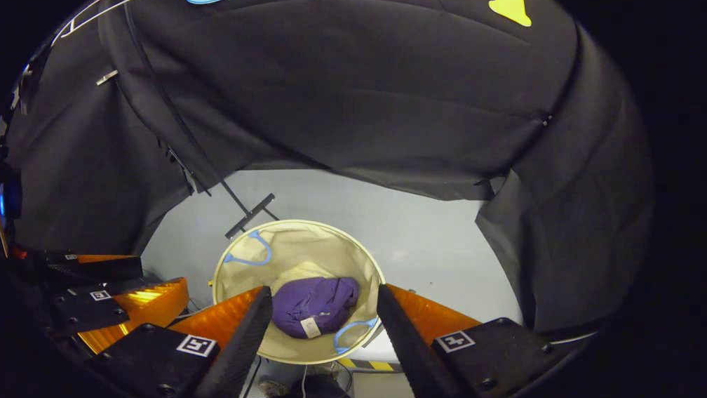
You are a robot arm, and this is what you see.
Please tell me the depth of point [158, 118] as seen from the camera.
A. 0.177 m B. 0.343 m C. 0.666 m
C
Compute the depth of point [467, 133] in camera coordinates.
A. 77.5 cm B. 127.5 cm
A
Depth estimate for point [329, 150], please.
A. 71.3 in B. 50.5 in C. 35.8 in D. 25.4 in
C
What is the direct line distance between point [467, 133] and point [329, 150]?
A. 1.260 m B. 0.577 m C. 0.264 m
B
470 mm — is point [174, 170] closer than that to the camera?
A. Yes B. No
B
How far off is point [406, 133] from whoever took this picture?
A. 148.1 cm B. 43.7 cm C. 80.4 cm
C
